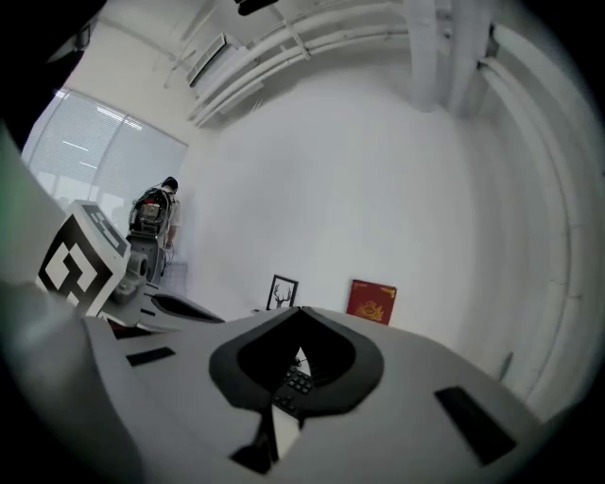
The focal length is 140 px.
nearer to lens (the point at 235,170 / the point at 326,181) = The point at 326,181.
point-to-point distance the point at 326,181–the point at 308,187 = 10.6 cm.
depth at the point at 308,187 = 76.3 cm.
